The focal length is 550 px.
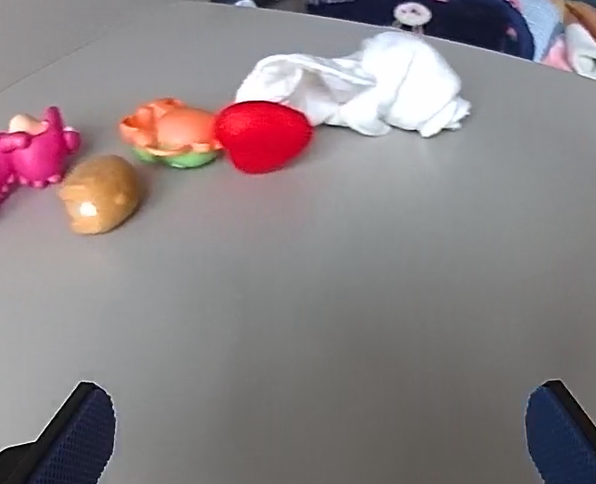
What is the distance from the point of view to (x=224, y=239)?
24.9 centimetres

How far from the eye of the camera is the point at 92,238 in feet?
0.824

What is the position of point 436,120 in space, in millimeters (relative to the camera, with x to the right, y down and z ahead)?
(78, -70, 303)

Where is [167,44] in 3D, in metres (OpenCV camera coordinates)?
(-0.114, -0.170, 0.446)

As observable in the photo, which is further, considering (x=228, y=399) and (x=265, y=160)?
(x=265, y=160)

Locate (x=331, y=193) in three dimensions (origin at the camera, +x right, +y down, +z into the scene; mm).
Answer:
(17, -24, 275)

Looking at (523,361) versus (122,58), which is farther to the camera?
(122,58)

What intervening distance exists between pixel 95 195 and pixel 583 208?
0.806 feet

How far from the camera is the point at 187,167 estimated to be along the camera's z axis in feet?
0.936

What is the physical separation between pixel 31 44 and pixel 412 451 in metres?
0.428

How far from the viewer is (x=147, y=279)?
22.9 cm

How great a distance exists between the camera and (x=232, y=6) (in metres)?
0.528

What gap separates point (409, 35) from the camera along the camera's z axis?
0.964ft

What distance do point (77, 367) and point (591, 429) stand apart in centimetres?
17.6

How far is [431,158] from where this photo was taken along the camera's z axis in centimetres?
29.9

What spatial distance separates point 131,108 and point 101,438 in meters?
0.290

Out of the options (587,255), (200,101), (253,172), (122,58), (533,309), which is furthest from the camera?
(122,58)

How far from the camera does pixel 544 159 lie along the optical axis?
30.2cm

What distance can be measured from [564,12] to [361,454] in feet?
5.349

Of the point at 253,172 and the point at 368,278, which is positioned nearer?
the point at 368,278

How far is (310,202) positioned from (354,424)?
0.124 meters

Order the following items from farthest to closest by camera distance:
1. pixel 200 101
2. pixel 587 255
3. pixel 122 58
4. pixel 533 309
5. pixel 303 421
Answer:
pixel 122 58
pixel 200 101
pixel 587 255
pixel 533 309
pixel 303 421

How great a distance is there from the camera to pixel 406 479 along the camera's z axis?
160 millimetres
